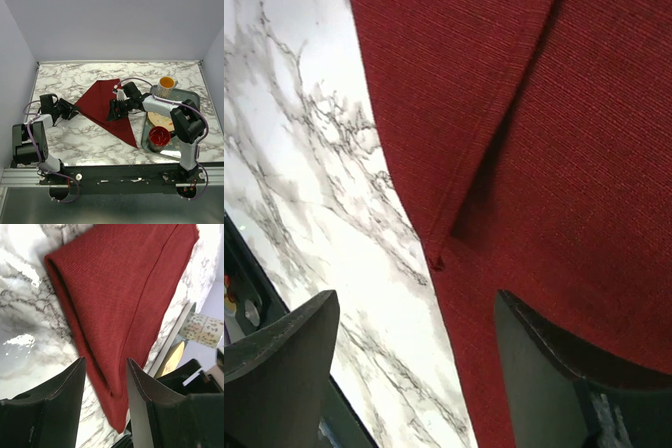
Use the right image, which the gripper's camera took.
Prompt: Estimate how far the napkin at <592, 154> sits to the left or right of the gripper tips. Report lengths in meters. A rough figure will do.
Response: Estimate: 0.06 meters to the right.

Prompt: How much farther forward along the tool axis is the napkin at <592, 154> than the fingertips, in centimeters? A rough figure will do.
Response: About 4 centimeters.

